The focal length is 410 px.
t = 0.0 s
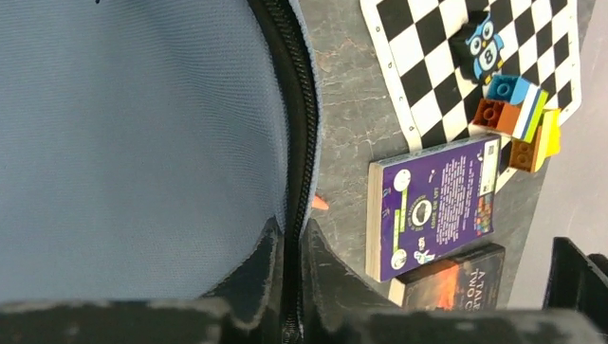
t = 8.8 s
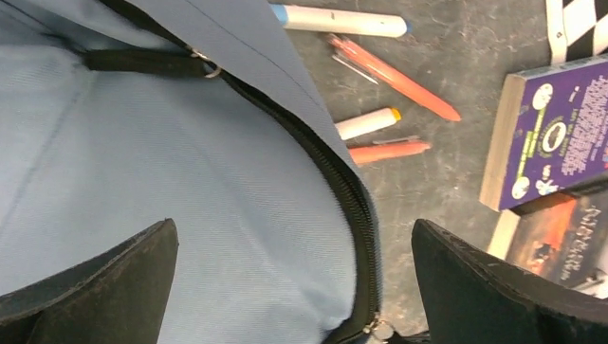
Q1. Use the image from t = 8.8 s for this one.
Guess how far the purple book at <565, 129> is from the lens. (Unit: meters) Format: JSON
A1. {"estimate_m": 0.393}

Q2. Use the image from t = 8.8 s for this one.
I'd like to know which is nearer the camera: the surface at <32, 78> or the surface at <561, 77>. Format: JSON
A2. {"estimate": "surface at <32, 78>"}

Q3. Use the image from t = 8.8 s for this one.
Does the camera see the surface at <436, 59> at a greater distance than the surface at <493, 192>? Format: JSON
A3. {"estimate": false}

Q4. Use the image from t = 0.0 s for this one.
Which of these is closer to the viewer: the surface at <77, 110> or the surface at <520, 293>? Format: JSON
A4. {"estimate": "surface at <77, 110>"}

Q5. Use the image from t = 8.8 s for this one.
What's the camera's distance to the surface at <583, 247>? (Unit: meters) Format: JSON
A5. {"estimate_m": 0.532}

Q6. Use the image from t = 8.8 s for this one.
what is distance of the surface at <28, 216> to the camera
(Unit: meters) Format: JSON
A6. {"estimate_m": 0.199}

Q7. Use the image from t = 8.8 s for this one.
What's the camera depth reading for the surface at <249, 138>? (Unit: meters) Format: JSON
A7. {"estimate_m": 0.193}

